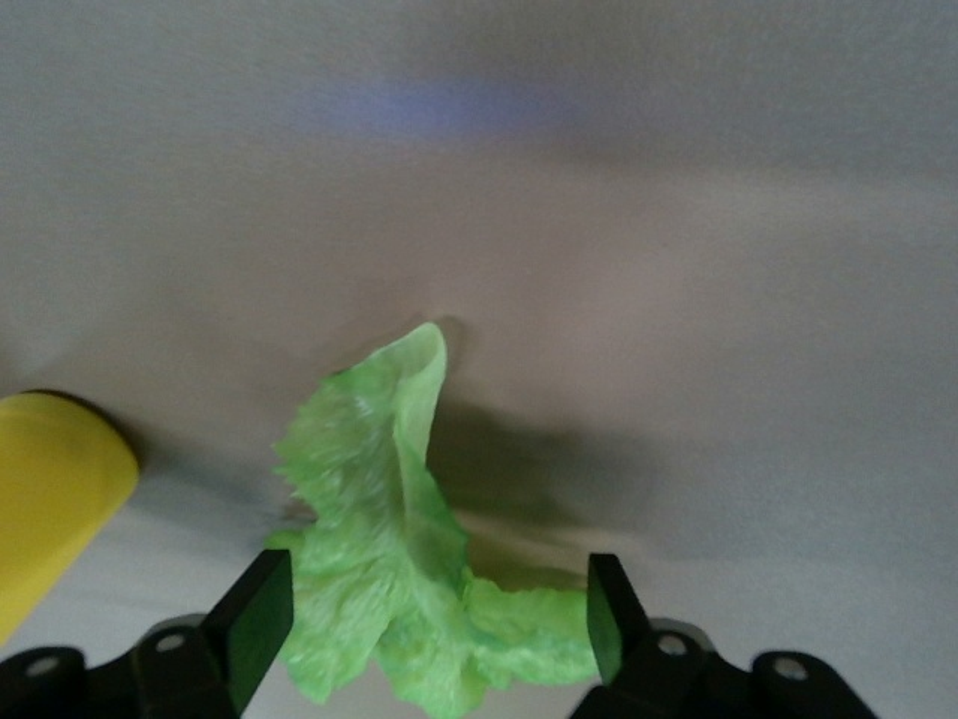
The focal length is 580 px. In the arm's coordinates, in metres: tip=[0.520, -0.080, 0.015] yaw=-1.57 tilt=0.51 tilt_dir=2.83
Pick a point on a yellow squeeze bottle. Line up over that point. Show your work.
Yellow squeeze bottle: at (44, 493)
Spot straight below the gripper: (444, 572)
Error right in the picture ≈ -0.109 m
Error up in the picture ≈ 0.023 m
Picture right, in the arm's axes = (cos(yaw), sin(yaw)) = (cos(-1.57), sin(-1.57)) = (0.001, -1.000)
Picture up, in the arm's axes = (-sin(yaw), cos(yaw)) = (1.000, 0.001)
Move = error right × picture right + error up × picture up = -0.109 × (0.001, -1.000) + 0.023 × (1.000, 0.001) = (0.023, 0.109) m
New position = tip + move = (0.520, -0.080) + (0.023, 0.109) = (0.543, 0.029) m
Distance to move = √(0.023² + 0.109²) = 0.111 m
Already lined up (within 0.02 m)? 0.111 ≥ 0.02, so no
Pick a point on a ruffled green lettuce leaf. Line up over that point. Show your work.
Ruffled green lettuce leaf: at (389, 569)
Spot straight below the gripper: (444, 572)
Error right in the picture ≈ -0.018 m
Error up in the picture ≈ -0.009 m
Picture right, in the arm's axes = (cos(yaw), sin(yaw)) = (cos(-1.57), sin(-1.57)) = (0.001, -1.000)
Picture up, in the arm's axes = (-sin(yaw), cos(yaw)) = (1.000, 0.001)
Move = error right × picture right + error up × picture up = -0.018 × (0.001, -1.000) + (-0.009) × (1.000, 0.001) = (-0.009, 0.018) m
New position = tip + move = (0.520, -0.080) + (-0.009, 0.018) = (0.511, -0.062) m
Distance to move = √((-0.009)² + 0.018²) = 0.02012 m
Already lined up (within 0.02 m)? 0.02012 ≥ 0.02, so no
